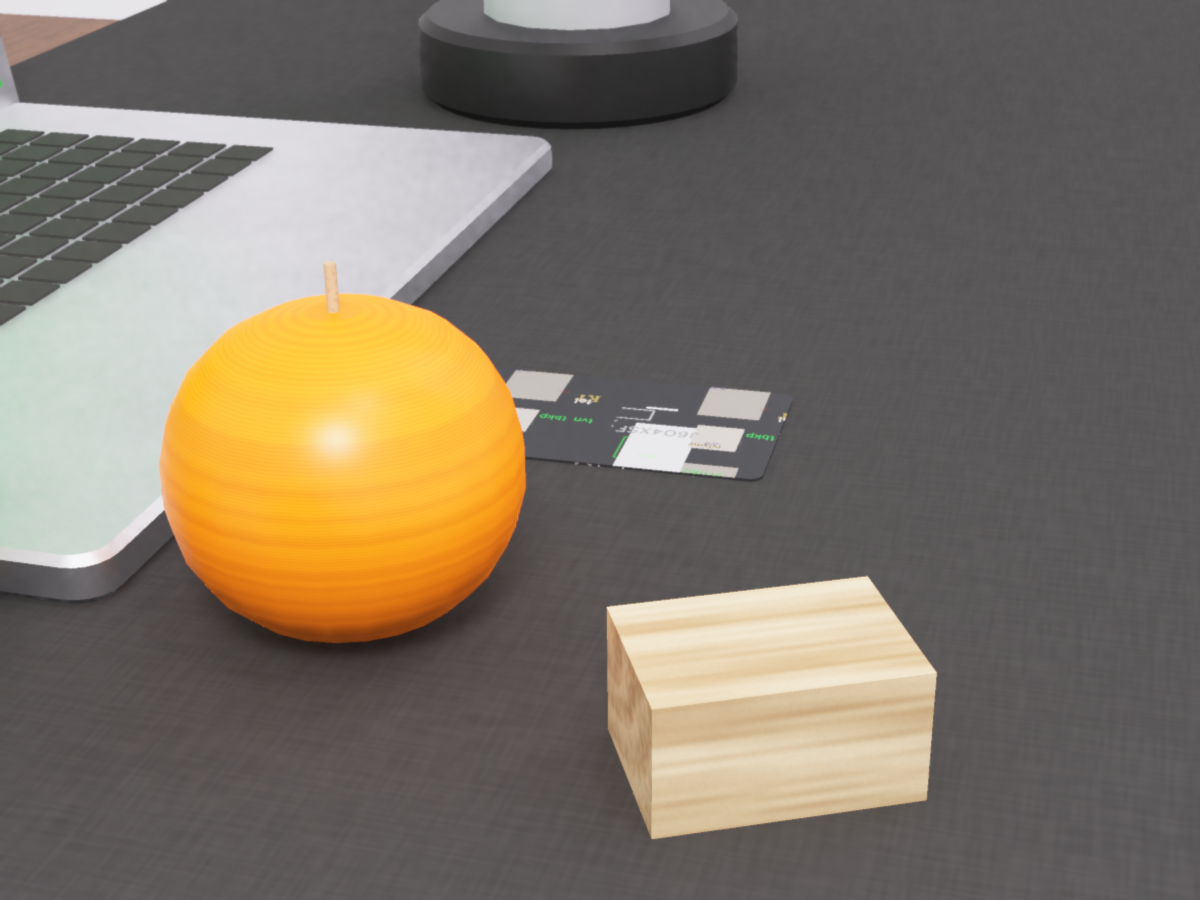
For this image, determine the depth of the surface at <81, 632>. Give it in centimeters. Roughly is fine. 39
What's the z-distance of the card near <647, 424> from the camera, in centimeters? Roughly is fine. 49
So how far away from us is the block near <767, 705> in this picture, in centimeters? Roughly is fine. 32
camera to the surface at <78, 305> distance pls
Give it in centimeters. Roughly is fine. 54
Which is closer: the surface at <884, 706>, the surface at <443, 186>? surface at <884, 706>
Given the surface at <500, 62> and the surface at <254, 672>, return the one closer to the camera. surface at <254, 672>
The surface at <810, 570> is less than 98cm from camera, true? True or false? true
